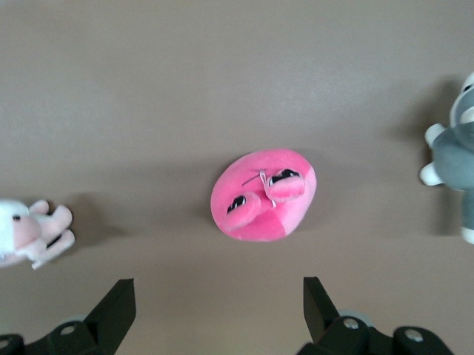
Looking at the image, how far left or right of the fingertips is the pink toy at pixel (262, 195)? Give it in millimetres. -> 48 millimetres to the right
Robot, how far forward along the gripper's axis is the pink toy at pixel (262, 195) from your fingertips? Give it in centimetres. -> 25.4 centimetres
